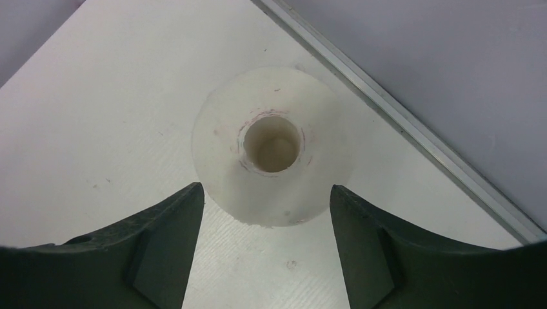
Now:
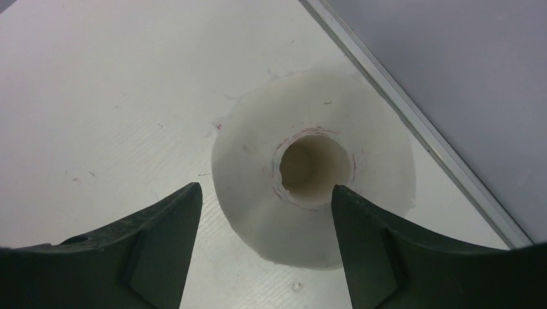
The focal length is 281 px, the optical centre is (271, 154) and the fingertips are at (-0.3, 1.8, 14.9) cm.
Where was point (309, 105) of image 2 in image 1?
[262, 93]
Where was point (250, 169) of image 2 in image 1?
[220, 149]
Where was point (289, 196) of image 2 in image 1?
[254, 167]
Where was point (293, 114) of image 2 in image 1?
[250, 101]
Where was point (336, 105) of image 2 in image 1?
[284, 91]
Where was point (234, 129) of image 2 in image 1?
[205, 118]
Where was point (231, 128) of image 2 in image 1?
[203, 118]
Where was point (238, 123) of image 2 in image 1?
[207, 114]
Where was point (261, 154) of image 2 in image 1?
[228, 136]
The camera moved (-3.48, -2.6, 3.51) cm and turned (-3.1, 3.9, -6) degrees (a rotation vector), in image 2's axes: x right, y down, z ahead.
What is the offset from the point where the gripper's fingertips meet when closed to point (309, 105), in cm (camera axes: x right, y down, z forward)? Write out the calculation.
Match in image 1: (262, 93)
Lens distortion: small
Without the rotation = (262, 93) rotated by (3.1, -3.9, 6) degrees = (250, 75)
Disparity in x = 250 - 309 = -59 px
Pixels from centre = 250 - 271 = -21 px
Depth = (focal length · move right - pixels from centre · move ahead) / disparity = (281 · (-3.48) - (-21) · 3.51) / (-59) = (-977.88 - (-73.71)) / (-59) = -904.17 / (-59) = 15.3 cm
Right of the camera = (x - centre x) · depth / focal length = (309 - 271) · 15.3 / 281 = 2.1 cm
Down from the camera = (y - centre y) · depth / focal length = (105 - 154) · 15.3 / 281 = -2.7 cm
From the fingertips = (right, down, depth) - fingertips = (2.1, -2.7, 15.3) - (-0.3, 1.8, 14.9) = (2.4, -4.5, 0.4) cm
Between the fingers? no
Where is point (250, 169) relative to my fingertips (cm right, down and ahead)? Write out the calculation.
Match in image 1: (220, 149)
Lens distortion: small
Without the rotation = (220, 149) rotated by (3.1, -3.9, 6) degrees = (201, 127)
Disparity in x = 201 - 250 = -49 px
Pixels from centre = 201 - 271 = -70 px
Depth = (focal length · move right - pixels from centre · move ahead) / disparity = (281 · (-3.48) - (-70) · 3.51) / (-49) = (-977.88 - (-245.7)) / (-49) = -732.18 / (-49) = 14.9 cm
Right of the camera = (x - centre x) · depth / focal length = (250 - 271) · 14.9 / 281 = -1.1 cm
Down from the camera = (y - centre y) · depth / focal length = (169 - 154) · 14.9 / 281 = 0.8 cm
From the fingertips = (right, down, depth) - fingertips = (-1.1, 0.8, 14.9) - (-0.3, 1.8, 14.9) = (-0.8, -1.0, 0.0) cm
Between the fingers? maybe
